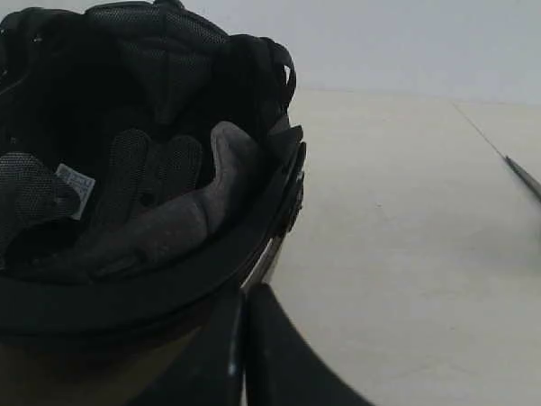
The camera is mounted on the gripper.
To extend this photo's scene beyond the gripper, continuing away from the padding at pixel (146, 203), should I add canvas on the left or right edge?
right
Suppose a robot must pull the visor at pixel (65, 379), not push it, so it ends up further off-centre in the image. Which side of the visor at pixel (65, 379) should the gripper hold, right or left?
left
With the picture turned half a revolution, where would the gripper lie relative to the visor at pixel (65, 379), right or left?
left
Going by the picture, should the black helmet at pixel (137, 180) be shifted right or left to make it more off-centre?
left
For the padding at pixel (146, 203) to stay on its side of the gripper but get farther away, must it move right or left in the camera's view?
left
